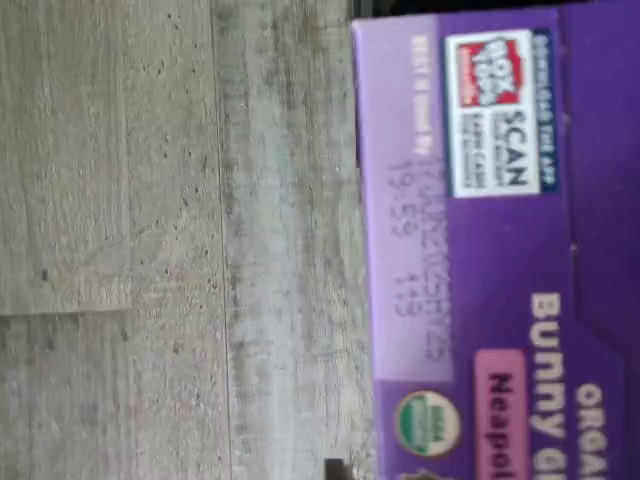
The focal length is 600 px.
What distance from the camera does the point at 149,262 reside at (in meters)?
0.370

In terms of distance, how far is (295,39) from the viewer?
37.2 cm

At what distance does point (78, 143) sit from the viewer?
1.227 feet

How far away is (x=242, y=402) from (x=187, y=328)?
0.056 meters

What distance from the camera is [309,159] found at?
0.370m

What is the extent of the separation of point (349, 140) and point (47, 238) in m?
0.195

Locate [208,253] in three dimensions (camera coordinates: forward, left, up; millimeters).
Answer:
(370, 74, -2)

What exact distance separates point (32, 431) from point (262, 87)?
0.828 feet

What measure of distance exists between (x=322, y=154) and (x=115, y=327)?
0.165m

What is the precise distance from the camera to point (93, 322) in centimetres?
37.0

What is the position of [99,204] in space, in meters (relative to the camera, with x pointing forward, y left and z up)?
(0.372, 0.141, 0.029)

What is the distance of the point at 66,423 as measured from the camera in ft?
1.209

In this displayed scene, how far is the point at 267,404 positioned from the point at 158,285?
0.098 meters

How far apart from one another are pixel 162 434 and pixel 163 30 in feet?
0.809

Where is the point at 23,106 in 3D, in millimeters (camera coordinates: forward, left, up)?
(376, 189, 89)

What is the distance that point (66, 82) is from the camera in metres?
0.375

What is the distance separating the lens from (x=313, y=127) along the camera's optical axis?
1.215 feet

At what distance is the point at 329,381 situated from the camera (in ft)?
1.199
